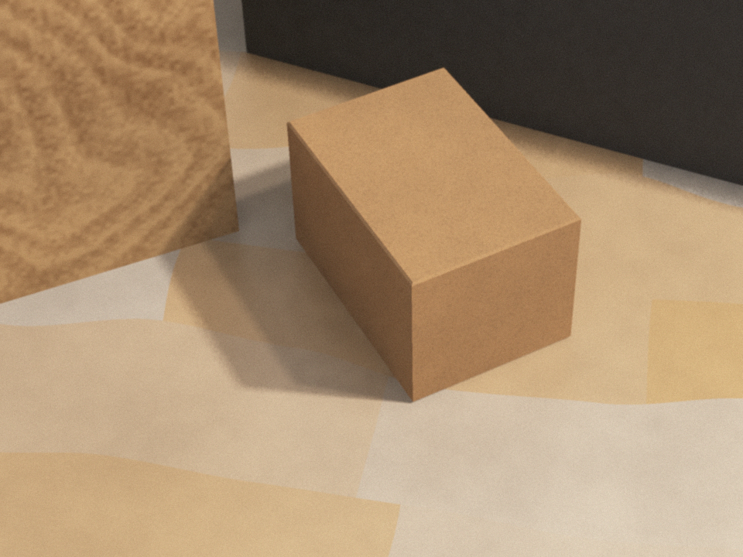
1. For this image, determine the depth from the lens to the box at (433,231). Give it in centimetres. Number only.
53.7
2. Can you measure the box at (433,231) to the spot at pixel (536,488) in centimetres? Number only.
9.0
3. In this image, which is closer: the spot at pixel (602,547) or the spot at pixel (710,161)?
spot at pixel (602,547)
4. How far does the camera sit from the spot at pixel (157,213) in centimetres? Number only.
60.1
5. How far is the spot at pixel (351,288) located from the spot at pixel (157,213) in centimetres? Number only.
8.0
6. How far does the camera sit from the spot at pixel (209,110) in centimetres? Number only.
57.9
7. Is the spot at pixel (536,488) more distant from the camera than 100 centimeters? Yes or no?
no
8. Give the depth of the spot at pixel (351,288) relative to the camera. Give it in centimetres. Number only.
57.8
